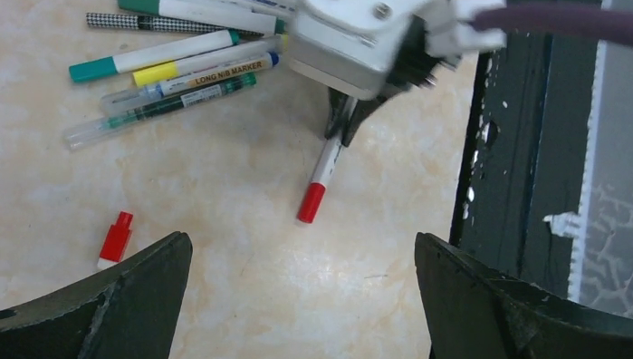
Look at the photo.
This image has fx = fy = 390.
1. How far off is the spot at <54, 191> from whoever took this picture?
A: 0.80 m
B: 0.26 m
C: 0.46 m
B
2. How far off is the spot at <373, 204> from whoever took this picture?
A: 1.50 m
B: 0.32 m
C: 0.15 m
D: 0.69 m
B
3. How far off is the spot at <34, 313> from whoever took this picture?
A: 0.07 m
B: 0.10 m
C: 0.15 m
A
